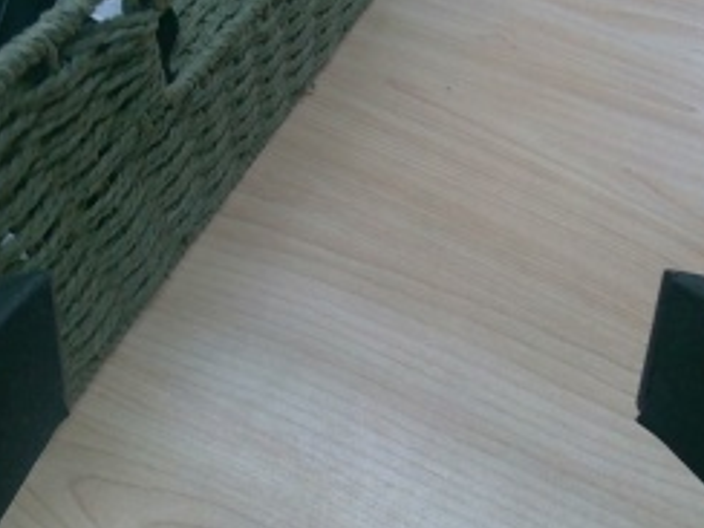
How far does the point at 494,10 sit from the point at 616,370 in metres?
0.21

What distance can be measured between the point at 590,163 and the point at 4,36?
25.0 cm

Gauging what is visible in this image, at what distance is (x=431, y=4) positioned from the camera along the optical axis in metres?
0.34

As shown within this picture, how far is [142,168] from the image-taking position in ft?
0.62

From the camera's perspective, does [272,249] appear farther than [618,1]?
No

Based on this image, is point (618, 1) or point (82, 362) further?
point (618, 1)

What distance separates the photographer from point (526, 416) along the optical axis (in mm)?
228

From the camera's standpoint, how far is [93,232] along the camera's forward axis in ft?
0.58

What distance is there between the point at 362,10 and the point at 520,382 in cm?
20.3

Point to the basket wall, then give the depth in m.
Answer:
(119, 177), 0.178 m

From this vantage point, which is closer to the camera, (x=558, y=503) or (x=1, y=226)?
(x=1, y=226)

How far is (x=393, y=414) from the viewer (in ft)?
0.73

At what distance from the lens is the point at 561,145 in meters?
0.30

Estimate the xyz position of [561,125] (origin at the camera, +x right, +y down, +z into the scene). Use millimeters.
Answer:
(98, -66, 305)

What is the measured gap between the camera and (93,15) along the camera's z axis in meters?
0.14

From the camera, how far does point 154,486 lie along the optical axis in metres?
0.20

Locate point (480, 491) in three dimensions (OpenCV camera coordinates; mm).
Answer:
(42, 75, 212)

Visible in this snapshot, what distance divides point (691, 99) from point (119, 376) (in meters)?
0.30
